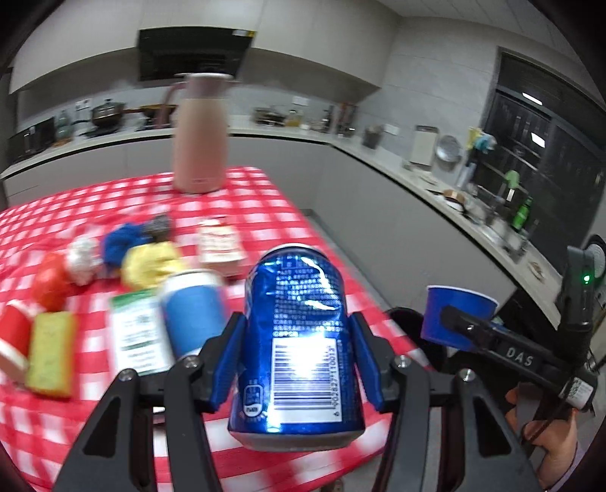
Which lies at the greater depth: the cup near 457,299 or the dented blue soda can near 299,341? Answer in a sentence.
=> Ranking the cup near 457,299 and the dented blue soda can near 299,341 by depth, the farther comes out as the cup.
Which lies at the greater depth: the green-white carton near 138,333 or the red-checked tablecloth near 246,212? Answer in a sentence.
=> Ranking the green-white carton near 138,333 and the red-checked tablecloth near 246,212 by depth, the farther comes out as the red-checked tablecloth.
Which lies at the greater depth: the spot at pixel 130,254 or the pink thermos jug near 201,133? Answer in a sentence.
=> Ranking the spot at pixel 130,254 and the pink thermos jug near 201,133 by depth, the farther comes out as the pink thermos jug near 201,133.
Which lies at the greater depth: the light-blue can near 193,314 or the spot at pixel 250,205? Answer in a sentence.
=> Ranking the light-blue can near 193,314 and the spot at pixel 250,205 by depth, the farther comes out as the spot at pixel 250,205.
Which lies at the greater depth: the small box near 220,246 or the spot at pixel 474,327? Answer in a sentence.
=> Ranking the small box near 220,246 and the spot at pixel 474,327 by depth, the farther comes out as the small box near 220,246.
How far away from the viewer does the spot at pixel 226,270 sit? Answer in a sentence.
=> From where the picture was taken, the spot at pixel 226,270 is about 0.280 metres away.
